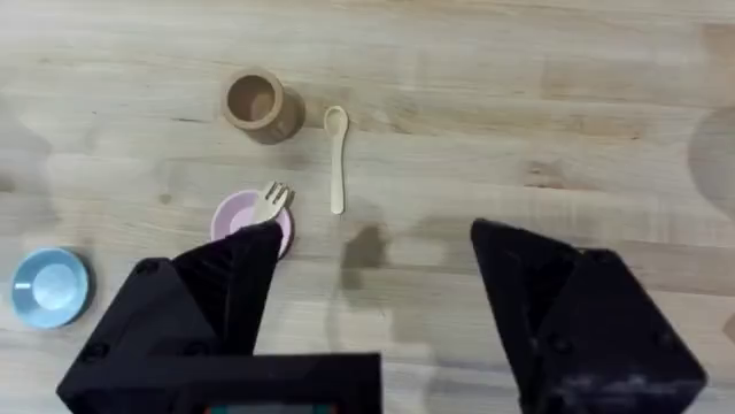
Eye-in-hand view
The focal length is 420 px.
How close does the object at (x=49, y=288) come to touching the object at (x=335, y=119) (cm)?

25.1 centimetres.

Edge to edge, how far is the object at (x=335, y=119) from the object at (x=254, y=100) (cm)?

2.2 centimetres.

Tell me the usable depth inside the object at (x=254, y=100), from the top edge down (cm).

4.7 centimetres.

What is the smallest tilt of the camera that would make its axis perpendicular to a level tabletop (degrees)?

7°.

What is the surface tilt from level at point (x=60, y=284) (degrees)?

1°.

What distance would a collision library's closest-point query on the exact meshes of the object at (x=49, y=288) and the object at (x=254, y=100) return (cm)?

21.1 centimetres.

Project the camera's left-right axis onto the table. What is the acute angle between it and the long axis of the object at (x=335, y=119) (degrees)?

90°.

